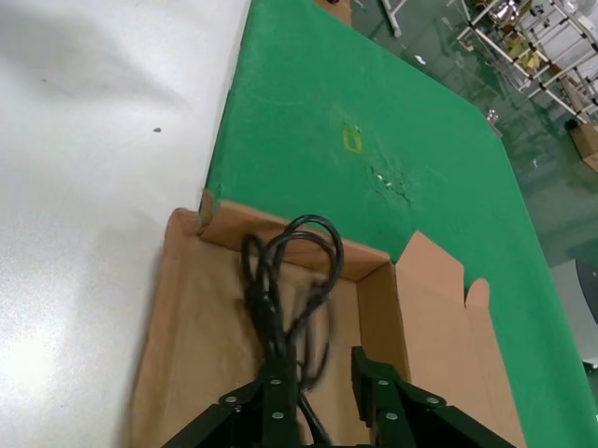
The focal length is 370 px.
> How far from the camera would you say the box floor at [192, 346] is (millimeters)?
roughly 269 mm
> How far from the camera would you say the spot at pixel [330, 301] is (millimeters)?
roughly 355 mm
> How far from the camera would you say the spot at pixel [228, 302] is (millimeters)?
roughly 299 mm
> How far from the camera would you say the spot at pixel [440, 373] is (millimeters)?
roughly 341 mm
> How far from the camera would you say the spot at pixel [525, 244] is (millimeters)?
roughly 629 mm
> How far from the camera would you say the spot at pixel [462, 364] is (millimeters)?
roughly 389 mm
